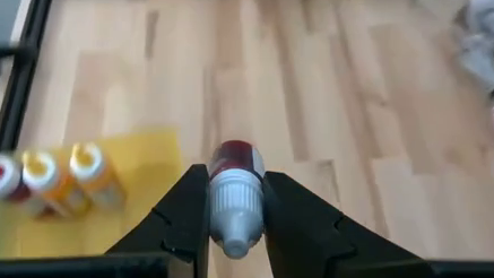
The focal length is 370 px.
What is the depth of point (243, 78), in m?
0.465
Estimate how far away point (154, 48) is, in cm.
48.5
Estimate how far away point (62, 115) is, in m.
0.437
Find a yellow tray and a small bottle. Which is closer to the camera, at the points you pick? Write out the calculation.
Yellow tray: pixel (14, 235), depth: about 37.2 cm
Small bottle: pixel (92, 168), depth: about 30.6 cm
Compare the depths: 30.6 < 37.2
Answer: small bottle
